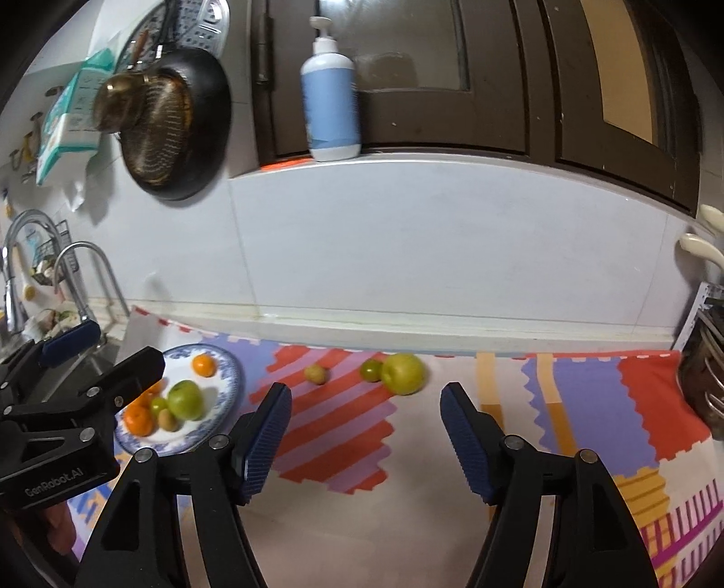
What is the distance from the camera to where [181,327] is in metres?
0.41

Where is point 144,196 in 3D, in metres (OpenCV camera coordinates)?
(-0.359, -0.186, 0.317)

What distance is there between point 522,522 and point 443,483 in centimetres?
20.6

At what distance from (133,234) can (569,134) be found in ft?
2.29

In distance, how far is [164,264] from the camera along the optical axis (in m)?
0.38

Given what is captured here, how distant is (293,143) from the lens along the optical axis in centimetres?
31.5

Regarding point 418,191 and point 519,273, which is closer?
point 418,191

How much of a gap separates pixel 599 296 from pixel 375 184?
320 millimetres

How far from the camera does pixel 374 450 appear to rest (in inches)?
9.90

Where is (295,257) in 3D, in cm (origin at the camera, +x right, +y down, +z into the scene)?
(-8.7, -6.7, 33.3)

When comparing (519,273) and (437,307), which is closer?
(519,273)

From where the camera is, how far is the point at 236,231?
12.89 inches

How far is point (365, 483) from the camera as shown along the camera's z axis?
0.22 m

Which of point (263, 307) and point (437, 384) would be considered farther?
point (263, 307)

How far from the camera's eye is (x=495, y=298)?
312 millimetres

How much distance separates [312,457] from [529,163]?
1.360ft

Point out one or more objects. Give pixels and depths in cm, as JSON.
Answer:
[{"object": "yellow-green apple", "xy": [402, 373], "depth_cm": 28.9}, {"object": "blue-patterned plate", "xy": [225, 393], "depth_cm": 30.7}, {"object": "small yellowish fruit", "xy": [316, 375], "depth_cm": 32.5}, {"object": "small green fruit", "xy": [371, 370], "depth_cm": 32.5}, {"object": "green apple", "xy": [185, 398], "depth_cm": 26.1}]

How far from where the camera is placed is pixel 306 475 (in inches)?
9.03
